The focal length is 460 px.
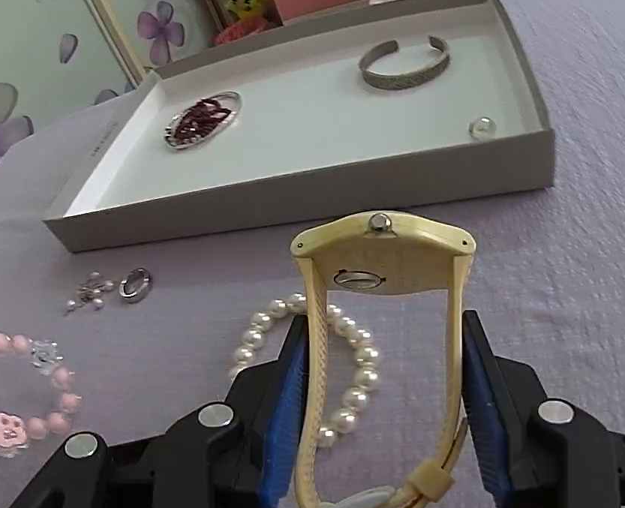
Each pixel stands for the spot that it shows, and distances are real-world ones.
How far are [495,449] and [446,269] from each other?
52 mm

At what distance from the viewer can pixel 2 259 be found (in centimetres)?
36.3

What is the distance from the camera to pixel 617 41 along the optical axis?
0.827ft

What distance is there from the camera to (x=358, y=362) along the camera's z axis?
0.17 meters

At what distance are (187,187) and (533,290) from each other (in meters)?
0.23

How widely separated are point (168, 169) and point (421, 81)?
19.4cm

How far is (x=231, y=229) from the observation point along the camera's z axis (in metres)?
0.26

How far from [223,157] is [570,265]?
23.4cm

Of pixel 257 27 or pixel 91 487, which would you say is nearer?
pixel 91 487

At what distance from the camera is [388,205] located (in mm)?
220

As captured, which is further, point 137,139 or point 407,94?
point 137,139

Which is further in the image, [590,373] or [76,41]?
[76,41]

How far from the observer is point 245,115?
0.34 m

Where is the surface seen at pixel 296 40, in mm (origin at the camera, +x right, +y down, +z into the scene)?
(-18, -180, 367)

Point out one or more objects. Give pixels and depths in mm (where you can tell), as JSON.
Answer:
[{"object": "grey tray", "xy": [313, 192], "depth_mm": 221}, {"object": "silver cuff", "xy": [407, 64], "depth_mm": 308}, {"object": "cream-yellow watch", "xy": [380, 271], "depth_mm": 119}, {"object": "small ring", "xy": [483, 128]}]

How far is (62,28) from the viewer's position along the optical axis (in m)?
1.23

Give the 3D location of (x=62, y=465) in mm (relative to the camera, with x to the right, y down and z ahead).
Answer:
(-45, 38, 67)

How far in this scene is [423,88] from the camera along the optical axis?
0.28 meters
